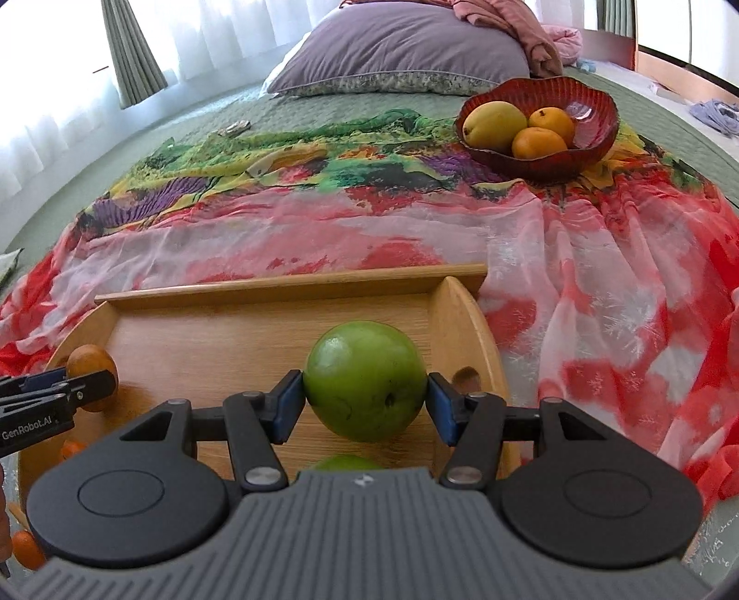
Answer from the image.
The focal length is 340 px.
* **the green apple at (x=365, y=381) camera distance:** 11.6 centimeters.
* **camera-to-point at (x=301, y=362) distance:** 21.7 centimeters.
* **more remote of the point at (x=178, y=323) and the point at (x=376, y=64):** The point at (x=376, y=64).
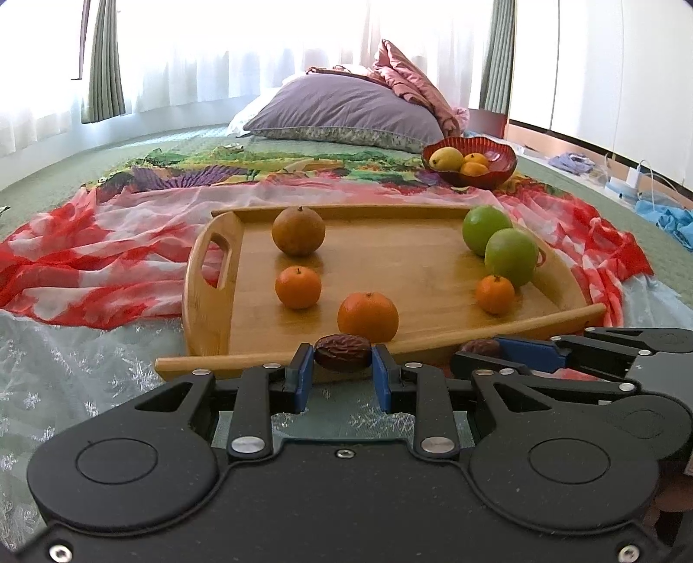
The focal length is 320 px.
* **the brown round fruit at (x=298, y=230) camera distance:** 29.6 centimeters.
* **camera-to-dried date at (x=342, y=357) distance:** 15.0 centimeters.
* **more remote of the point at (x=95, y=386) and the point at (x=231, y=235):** The point at (x=231, y=235).
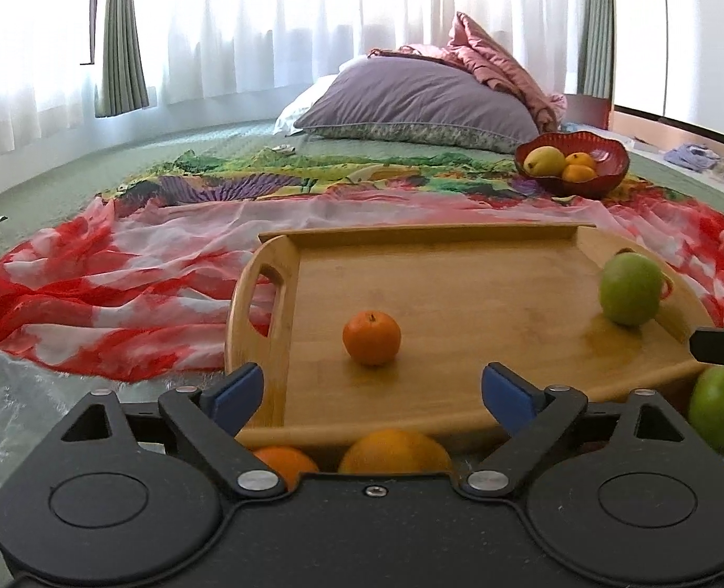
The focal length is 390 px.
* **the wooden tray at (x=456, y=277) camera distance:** 33.1 centimeters.
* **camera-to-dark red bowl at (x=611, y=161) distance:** 56.6 centimeters.
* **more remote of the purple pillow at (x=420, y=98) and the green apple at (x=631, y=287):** The purple pillow.
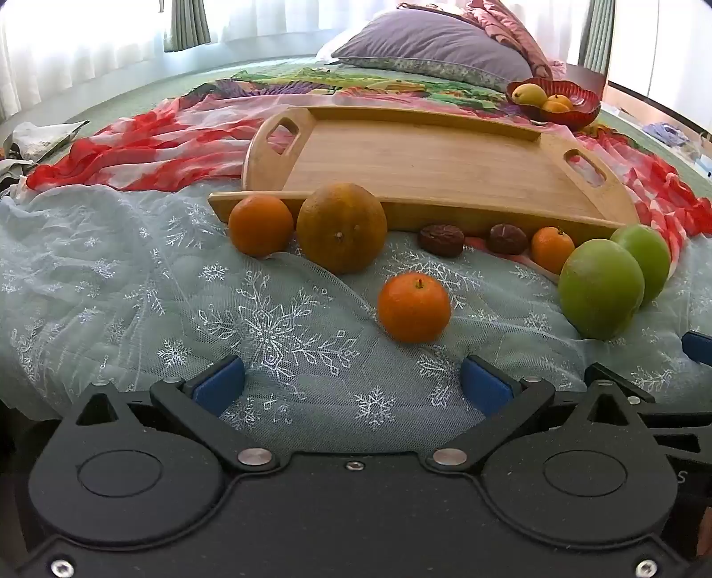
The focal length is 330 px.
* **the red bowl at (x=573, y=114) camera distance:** 46.8 centimeters.
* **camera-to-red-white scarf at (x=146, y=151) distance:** 30.8 centimeters.
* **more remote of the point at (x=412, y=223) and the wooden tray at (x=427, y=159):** The wooden tray at (x=427, y=159).
